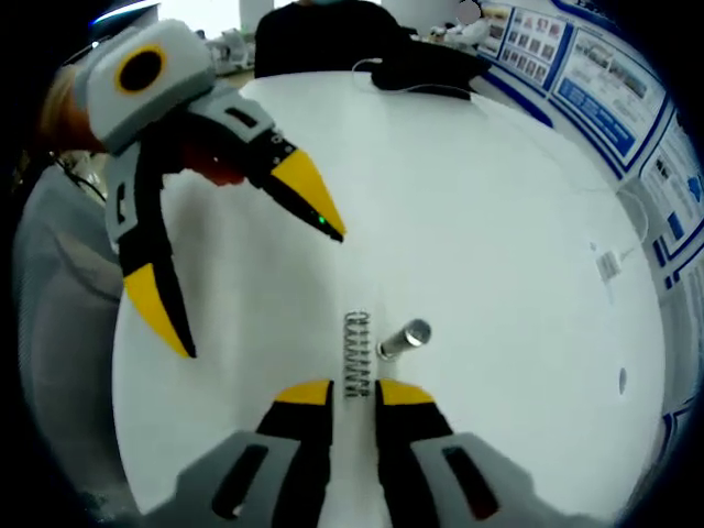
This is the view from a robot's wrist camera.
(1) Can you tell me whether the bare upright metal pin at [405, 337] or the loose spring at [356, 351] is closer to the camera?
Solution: The bare upright metal pin.
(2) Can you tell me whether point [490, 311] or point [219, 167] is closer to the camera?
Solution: Point [219, 167].
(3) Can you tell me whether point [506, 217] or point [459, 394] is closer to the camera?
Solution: Point [459, 394].
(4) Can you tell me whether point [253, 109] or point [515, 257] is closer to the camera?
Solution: Point [253, 109].
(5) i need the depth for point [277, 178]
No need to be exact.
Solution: Approx. 10 centimetres.
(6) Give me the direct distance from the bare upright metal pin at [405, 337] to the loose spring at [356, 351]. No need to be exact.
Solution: Approx. 6 centimetres.
